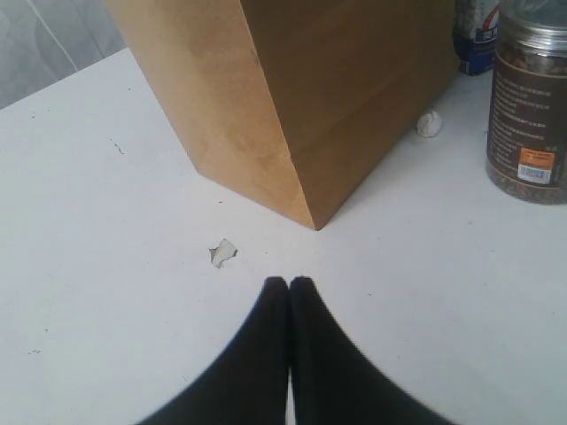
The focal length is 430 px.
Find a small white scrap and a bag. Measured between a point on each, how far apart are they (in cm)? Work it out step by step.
Small white scrap: pixel (222, 253), depth ≈ 32.4 cm
Bag: pixel (309, 134), depth ≈ 26.3 cm
Offset across the image ≈ 10.1 cm
Depth offset = 32.4 - 26.3 = 6.1 cm
Total distance = √(offset across the image² + depth offset²) = √(10.1² + 6.1²) = 11.8 cm
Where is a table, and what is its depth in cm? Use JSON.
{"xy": [106, 177], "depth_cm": 43.6}
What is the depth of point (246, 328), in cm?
8.8
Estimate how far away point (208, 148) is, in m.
0.334
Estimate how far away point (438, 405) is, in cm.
21.2
